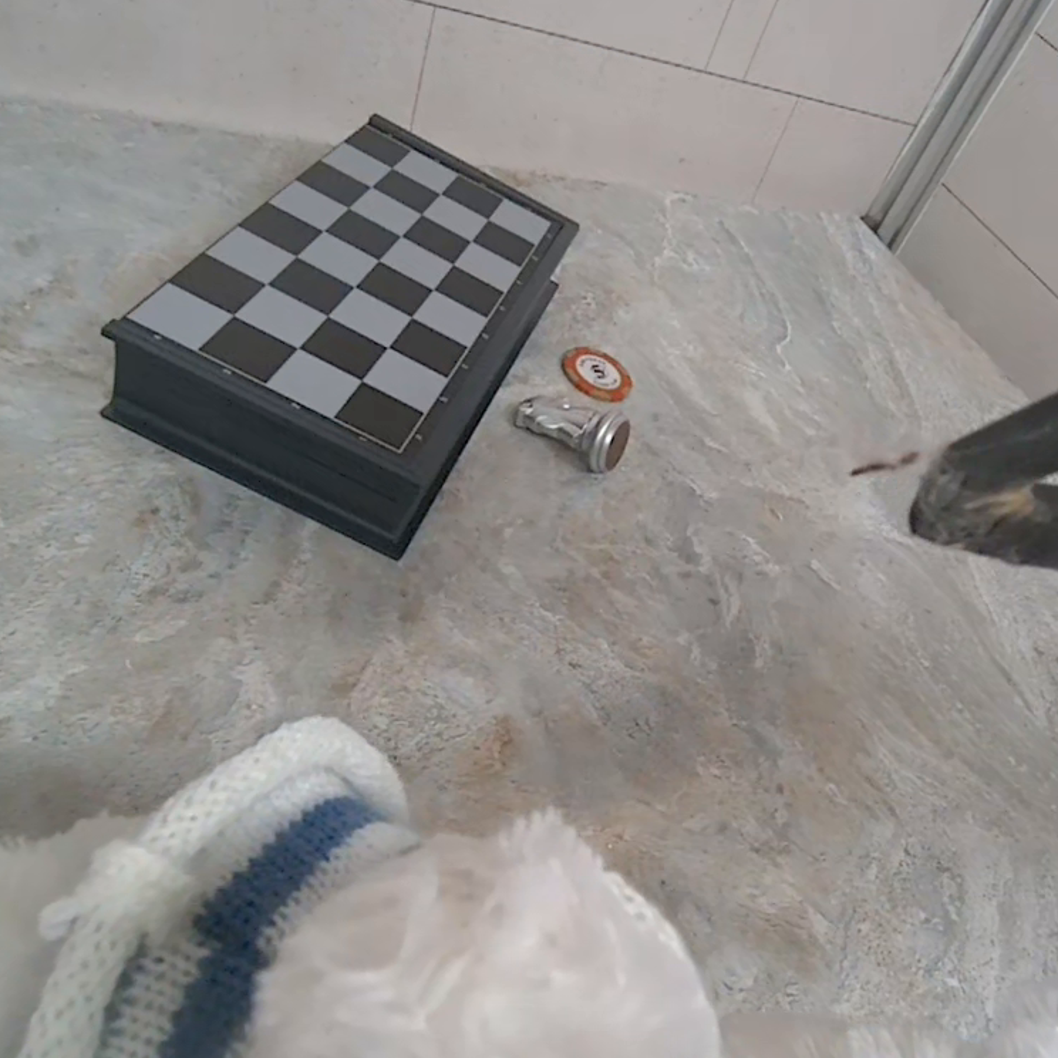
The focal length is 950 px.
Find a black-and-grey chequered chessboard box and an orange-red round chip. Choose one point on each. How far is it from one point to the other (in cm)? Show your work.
Black-and-grey chequered chessboard box: pixel (323, 346), depth ~ 38.9 cm
Orange-red round chip: pixel (599, 376), depth ~ 52.2 cm
Offset across the image ~ 11.1 cm
Depth offset = 52.2 - 38.9 = 13.3 cm
Distance = sqrt(offset across the image**2 + depth offset**2) = sqrt(11.1**2 + 13.3**2) = 17.3 cm
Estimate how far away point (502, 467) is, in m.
0.448
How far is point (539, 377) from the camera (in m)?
0.502
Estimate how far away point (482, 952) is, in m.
0.089
